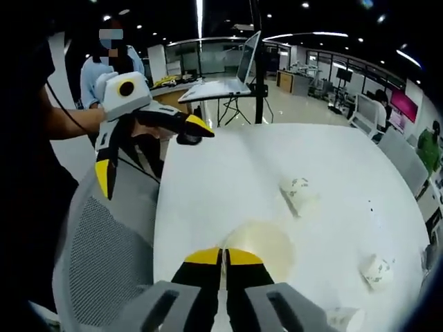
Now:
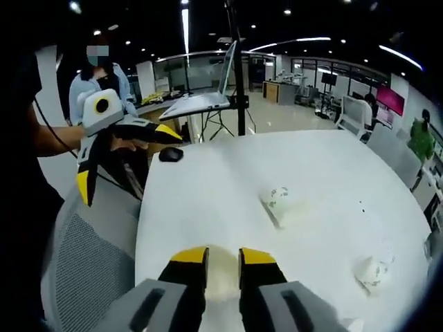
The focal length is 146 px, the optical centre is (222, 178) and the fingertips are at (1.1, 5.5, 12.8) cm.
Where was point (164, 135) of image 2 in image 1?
[196, 127]
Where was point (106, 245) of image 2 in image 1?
[123, 229]
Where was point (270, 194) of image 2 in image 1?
[291, 183]
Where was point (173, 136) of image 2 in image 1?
[204, 128]
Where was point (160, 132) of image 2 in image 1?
[192, 123]
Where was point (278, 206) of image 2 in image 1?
[298, 196]
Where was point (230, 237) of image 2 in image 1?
[250, 223]
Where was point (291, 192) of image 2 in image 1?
[310, 184]
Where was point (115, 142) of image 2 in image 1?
[138, 128]
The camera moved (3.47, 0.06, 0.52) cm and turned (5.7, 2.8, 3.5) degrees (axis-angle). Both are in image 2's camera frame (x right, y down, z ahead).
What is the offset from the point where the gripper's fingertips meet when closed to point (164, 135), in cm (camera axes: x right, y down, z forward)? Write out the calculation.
In image 1: (196, 127)
Lens distortion: too large to triangulate
Estimated depth ≈ 22.4 cm
Right of the camera ≈ -9.7 cm
Down from the camera ≈ -7.3 cm
Offset = (right, down, depth) − fingertips = (-9.7, -7.3, 22.4) − (1.1, 5.5, 12.8) = (-10.8, -12.8, 9.6) cm
Would the fingertips close on that exact spot? no
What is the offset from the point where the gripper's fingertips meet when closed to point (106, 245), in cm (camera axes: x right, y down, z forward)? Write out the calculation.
In image 1: (123, 229)
Lens distortion: too large to triangulate
Estimated depth ≈ 20.3 cm
Right of the camera ≈ -23.5 cm
Down from the camera ≈ 13.7 cm
Offset = (right, down, depth) − fingertips = (-23.5, 13.7, 20.3) − (1.1, 5.5, 12.8) = (-24.6, 8.2, 7.5) cm
Would the fingertips close on that exact spot? no
